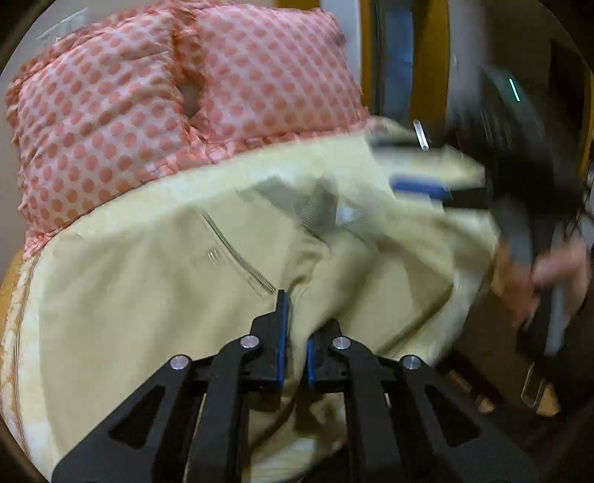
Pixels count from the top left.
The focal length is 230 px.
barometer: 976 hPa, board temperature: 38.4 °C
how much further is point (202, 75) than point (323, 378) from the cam 13 inches
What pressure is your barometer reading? 976 hPa
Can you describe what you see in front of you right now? A pair of khaki pants is laid out on a bed with a pale cover, and two pink polka-dot pillows sit at the far end. My black gripper is at the bottom of the view, over the pants. On the right, a blurry dark device is next to what looks like a person's hand.
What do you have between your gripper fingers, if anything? Part of the khaki fabric
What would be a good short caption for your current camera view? Robot gripper handling khaki pants on a bed
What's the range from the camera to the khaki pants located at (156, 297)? 6 inches
